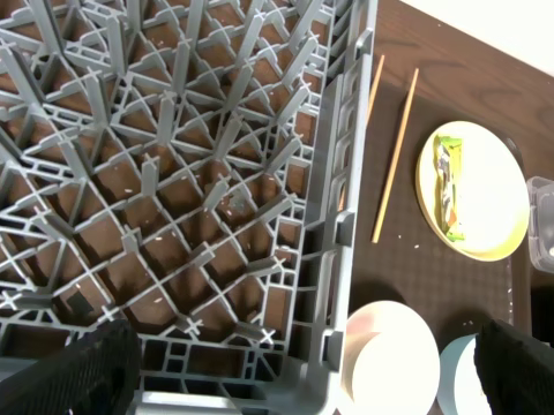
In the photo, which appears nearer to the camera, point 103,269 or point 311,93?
point 103,269

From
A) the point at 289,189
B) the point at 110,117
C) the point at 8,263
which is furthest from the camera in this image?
the point at 289,189

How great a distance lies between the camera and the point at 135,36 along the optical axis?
370mm

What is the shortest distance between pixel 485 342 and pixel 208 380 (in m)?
0.279

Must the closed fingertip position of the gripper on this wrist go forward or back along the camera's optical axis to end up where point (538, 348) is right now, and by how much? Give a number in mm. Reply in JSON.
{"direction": "back", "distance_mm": 24}

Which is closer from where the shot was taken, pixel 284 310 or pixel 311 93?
pixel 284 310

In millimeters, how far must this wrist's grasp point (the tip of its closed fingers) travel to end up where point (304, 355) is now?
247

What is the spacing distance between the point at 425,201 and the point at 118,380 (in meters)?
0.410

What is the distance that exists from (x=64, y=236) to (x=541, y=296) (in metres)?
0.561

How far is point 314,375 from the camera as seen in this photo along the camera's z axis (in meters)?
0.293

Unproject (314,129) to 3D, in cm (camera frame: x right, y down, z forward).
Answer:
(4.2, -8.6, 41.2)

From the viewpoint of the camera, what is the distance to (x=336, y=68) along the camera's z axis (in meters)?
0.407

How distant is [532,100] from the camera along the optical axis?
1.889 feet

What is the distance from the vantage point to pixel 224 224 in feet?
1.161

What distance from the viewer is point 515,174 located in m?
0.491

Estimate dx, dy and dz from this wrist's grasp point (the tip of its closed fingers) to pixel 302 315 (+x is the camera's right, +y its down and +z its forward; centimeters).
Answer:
(1.8, 6.5, 24.6)

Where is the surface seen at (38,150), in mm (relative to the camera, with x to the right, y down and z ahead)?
(-197, -47, 323)

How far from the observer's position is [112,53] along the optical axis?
0.328 m

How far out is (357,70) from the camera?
36.0 centimetres

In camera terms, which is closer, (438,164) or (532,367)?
(532,367)

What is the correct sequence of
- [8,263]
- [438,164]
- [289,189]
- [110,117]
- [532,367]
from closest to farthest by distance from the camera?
[532,367], [8,263], [110,117], [289,189], [438,164]

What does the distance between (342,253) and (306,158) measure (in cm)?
14.3

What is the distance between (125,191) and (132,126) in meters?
0.062

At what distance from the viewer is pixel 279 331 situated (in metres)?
0.352

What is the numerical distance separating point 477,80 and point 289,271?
0.425m

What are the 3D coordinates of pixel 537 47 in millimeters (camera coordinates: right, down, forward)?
(410, -252, 558)

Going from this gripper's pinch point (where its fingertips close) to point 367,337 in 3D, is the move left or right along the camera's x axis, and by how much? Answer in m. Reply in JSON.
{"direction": "right", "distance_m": 0.070}
